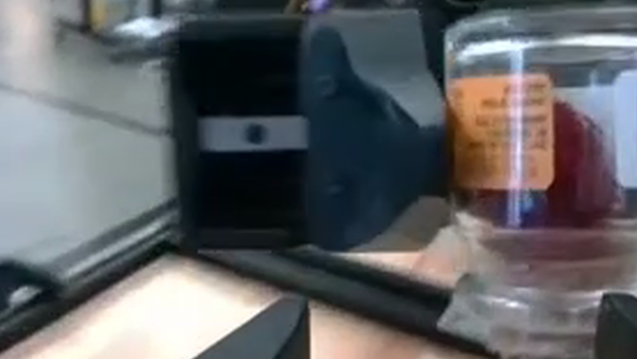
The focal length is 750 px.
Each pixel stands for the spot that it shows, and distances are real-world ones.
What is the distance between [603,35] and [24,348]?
0.56m

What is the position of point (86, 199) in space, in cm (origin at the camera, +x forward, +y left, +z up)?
(300.4, 89.8, -7.8)

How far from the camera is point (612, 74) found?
116 millimetres

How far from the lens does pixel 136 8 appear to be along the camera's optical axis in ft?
17.13

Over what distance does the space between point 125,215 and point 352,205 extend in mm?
2834

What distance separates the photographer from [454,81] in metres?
0.13

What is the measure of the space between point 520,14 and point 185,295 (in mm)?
593

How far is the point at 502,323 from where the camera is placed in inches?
5.03

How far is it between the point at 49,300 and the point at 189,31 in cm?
48.1

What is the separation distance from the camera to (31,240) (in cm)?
267.0

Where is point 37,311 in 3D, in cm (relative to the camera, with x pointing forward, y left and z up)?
(61.0, 22.0, -10.5)

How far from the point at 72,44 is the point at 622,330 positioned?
5.34 meters

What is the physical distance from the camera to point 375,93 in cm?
15.8

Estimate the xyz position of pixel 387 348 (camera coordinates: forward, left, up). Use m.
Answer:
(0.628, -0.060, -0.144)

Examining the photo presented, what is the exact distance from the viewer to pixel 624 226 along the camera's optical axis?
118mm

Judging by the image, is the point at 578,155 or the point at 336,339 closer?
the point at 578,155

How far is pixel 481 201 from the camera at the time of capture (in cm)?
12.5

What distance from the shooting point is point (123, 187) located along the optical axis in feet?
10.27

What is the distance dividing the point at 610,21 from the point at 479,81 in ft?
0.08
